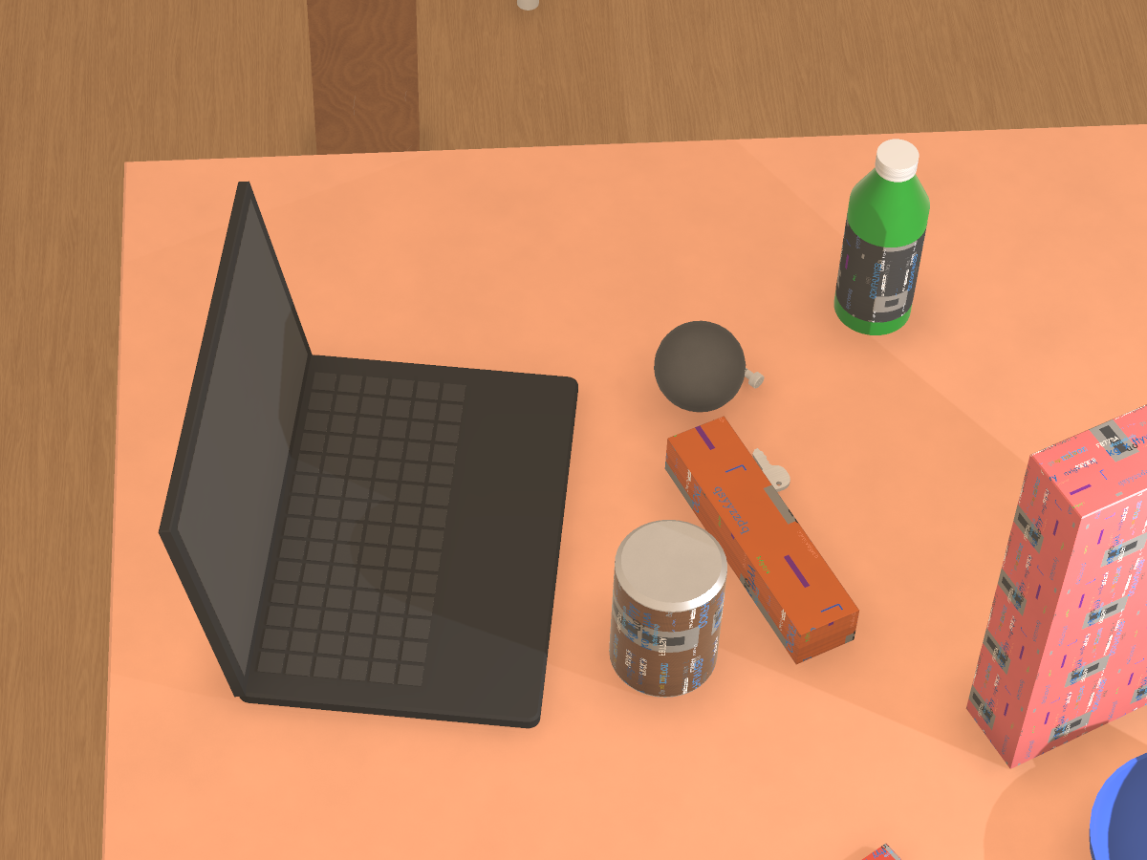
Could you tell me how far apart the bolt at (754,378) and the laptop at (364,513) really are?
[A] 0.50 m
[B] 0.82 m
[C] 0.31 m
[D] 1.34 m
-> C
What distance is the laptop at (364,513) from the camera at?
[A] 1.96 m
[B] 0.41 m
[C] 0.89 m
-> A
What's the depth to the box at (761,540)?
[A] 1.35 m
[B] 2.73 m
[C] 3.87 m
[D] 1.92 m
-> D
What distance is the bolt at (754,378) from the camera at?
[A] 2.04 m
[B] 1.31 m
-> A
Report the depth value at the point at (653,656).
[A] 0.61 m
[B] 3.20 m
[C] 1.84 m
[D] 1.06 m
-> C
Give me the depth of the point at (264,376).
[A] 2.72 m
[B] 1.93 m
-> B
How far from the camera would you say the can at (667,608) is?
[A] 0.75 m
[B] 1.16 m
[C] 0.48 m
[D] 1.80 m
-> D
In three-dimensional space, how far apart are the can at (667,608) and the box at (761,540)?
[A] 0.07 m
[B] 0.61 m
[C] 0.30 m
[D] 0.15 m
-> D
